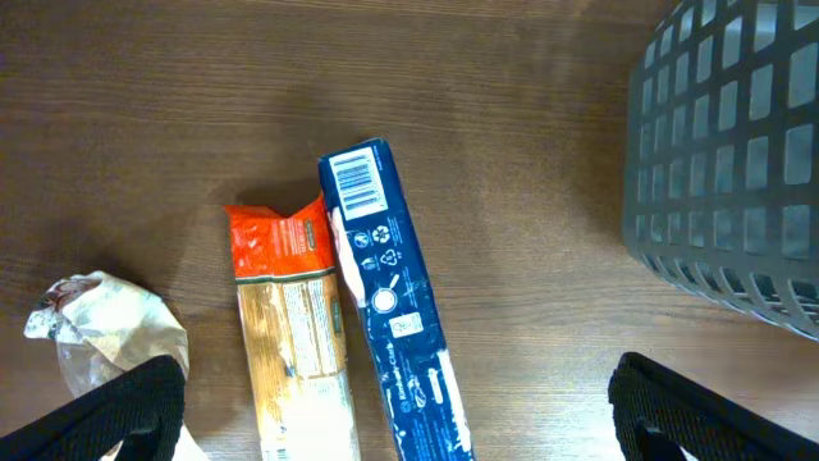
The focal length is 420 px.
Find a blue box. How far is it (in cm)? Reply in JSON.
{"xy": [371, 223], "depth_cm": 29.1}
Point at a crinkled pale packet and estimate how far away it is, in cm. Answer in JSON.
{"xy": [111, 327], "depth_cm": 32.0}
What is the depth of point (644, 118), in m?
0.334
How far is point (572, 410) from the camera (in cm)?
37.5
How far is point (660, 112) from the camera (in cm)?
30.3
